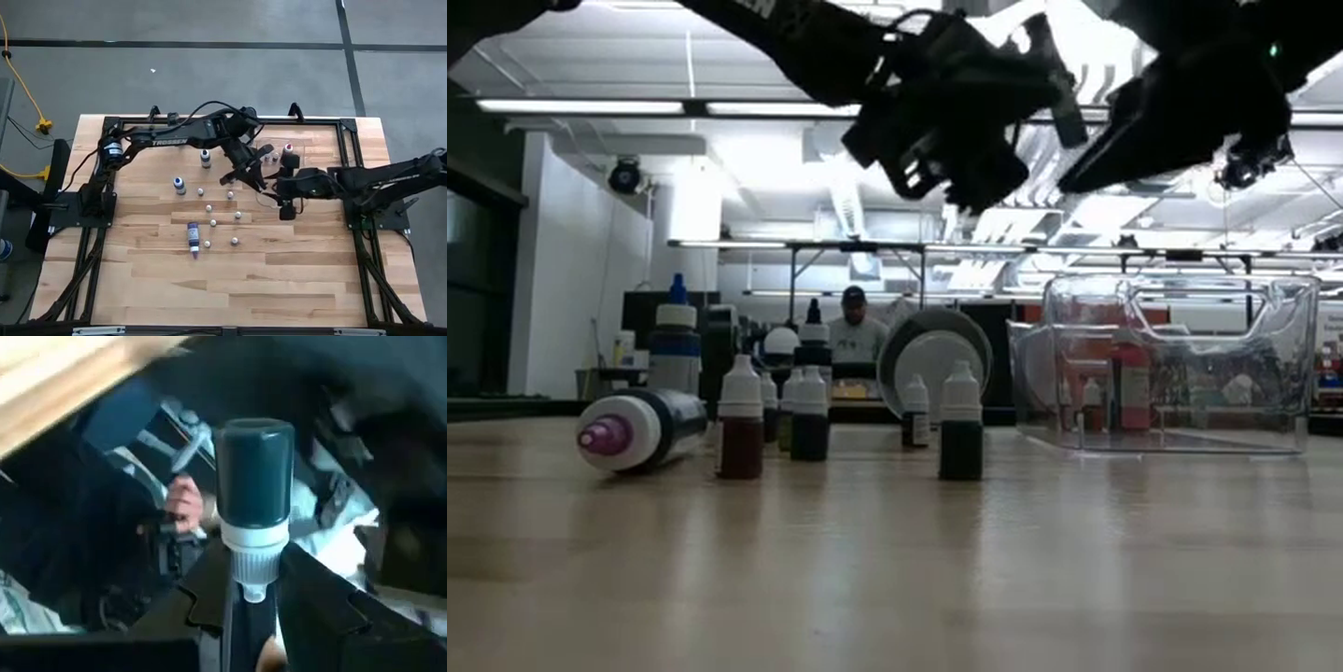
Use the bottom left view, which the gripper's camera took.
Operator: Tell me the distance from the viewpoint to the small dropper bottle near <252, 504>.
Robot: Approximately 0.086 m.
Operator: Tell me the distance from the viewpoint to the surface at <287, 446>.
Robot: Approximately 0.083 m.
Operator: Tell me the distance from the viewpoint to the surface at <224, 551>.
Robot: Approximately 0.095 m.
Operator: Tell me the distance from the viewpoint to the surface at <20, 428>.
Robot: Approximately 0.414 m.
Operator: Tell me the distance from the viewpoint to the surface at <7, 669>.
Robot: Approximately 0.035 m.
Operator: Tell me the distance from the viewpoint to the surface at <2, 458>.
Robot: Approximately 0.436 m.
